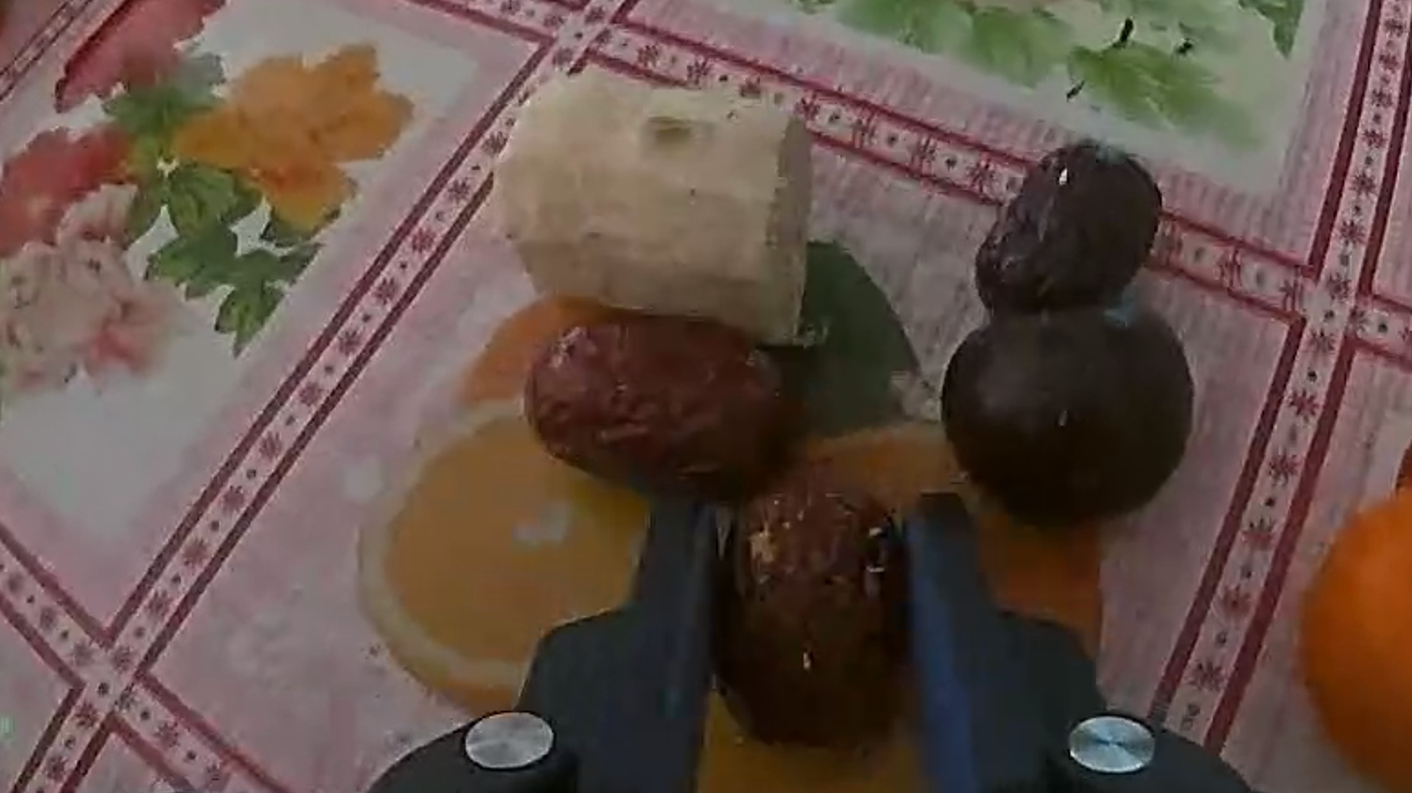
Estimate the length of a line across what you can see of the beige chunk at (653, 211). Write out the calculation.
Actual span: about 2.7 cm
Opposite edges: (637, 314), (673, 87)
Apparent span = sqrt((673 - 637)^2 + (314 - 87)^2) = 230 px
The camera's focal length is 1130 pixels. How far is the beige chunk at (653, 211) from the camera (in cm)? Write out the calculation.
Distance from the camera = focal length * actual span / apparent span = 1130 * 2.7 / 230 = 13.3 cm
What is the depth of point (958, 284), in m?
0.15
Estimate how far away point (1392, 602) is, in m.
0.10
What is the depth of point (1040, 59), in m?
0.17
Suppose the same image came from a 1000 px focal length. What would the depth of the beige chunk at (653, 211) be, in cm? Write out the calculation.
Distance from the camera = focal length * actual span / apparent span = 1000 * 2.7 / 230 = 11.7 cm
